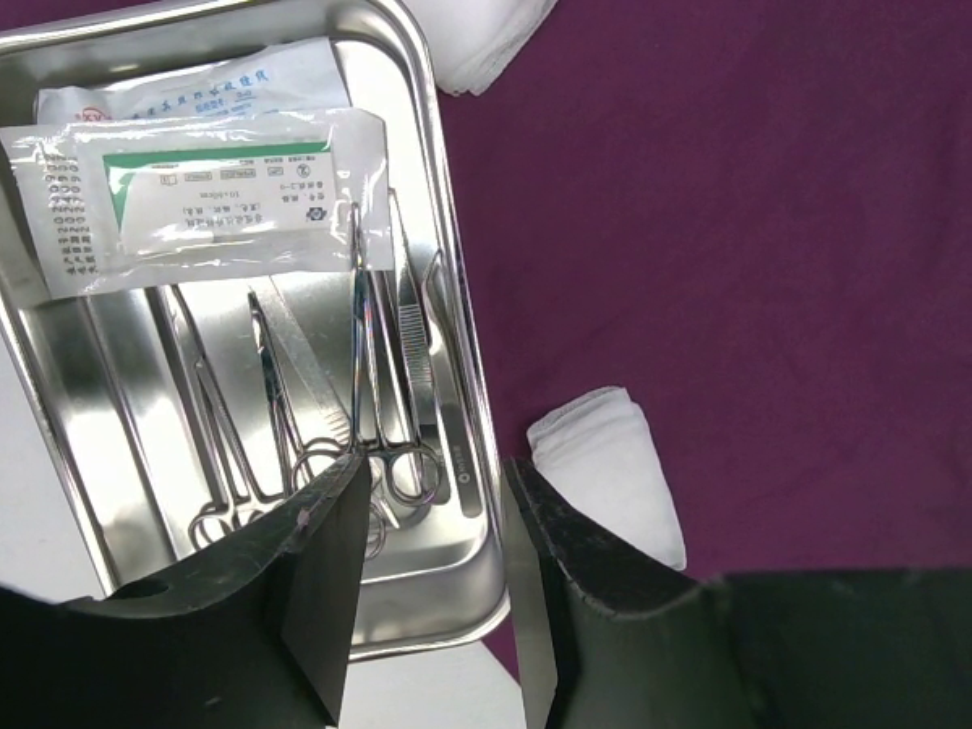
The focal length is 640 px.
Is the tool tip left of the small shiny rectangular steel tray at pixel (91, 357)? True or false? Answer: false
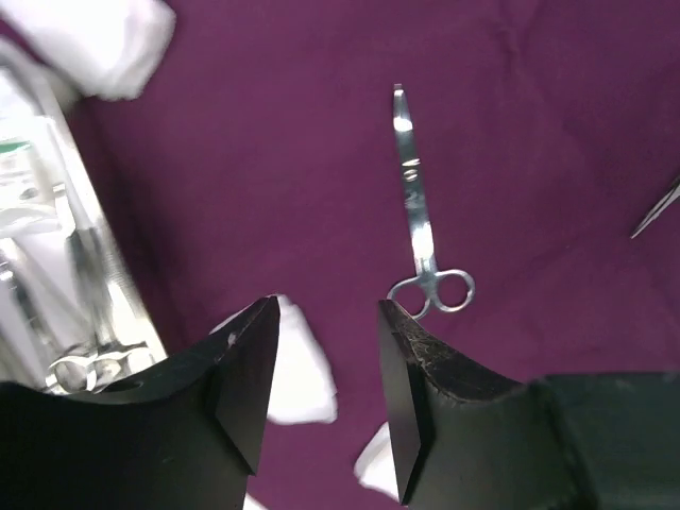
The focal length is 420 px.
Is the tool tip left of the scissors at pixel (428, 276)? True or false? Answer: true
